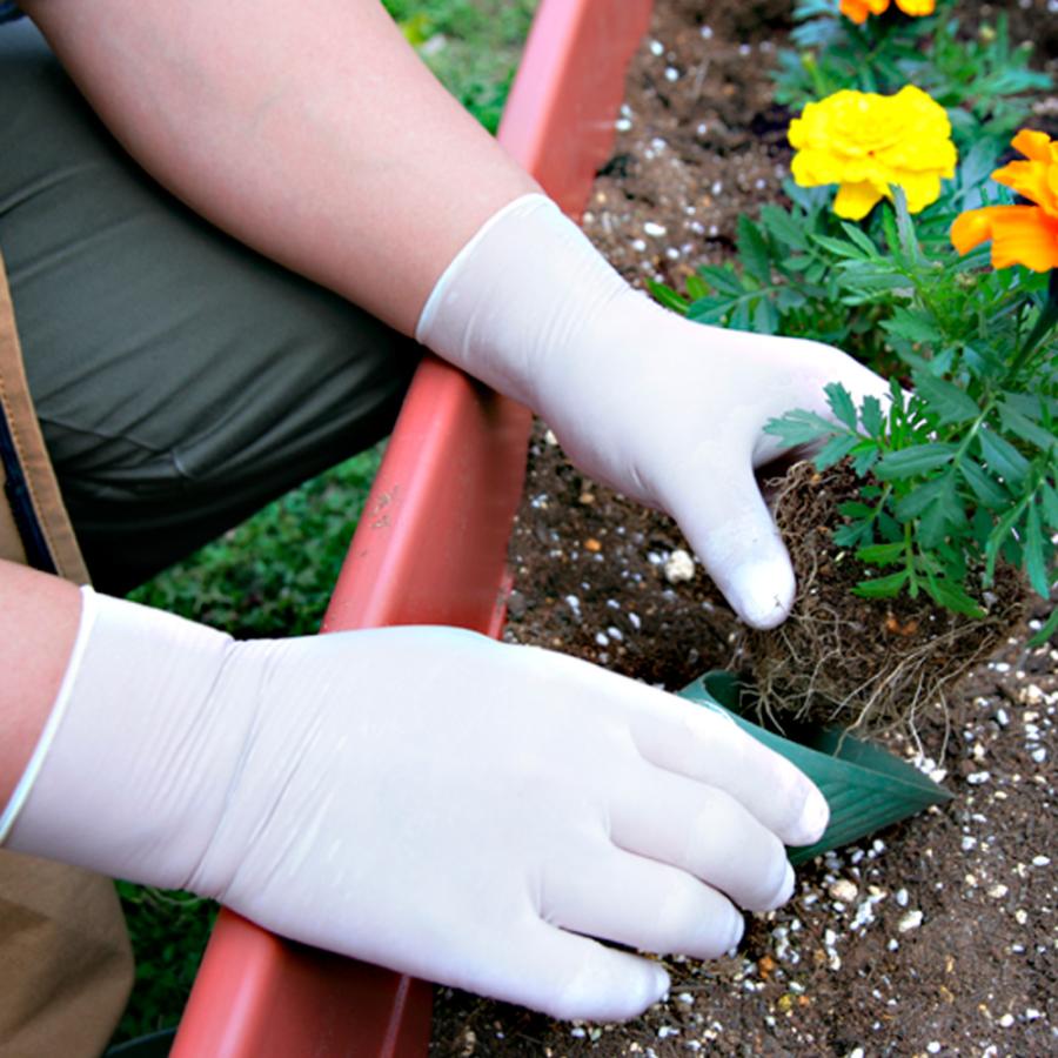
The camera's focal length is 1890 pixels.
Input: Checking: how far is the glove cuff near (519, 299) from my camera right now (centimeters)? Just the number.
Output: 69.6
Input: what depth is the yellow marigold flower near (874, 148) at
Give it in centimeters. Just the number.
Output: 67.7
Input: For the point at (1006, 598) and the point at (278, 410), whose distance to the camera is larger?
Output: point at (278, 410)
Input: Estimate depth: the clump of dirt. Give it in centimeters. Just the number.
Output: 64.3
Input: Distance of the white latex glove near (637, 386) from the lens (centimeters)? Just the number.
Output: 68.3
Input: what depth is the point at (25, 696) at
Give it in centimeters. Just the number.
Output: 57.4
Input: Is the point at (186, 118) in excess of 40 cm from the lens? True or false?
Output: True
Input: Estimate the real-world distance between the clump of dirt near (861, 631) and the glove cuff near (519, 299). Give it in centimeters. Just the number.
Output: 17.6
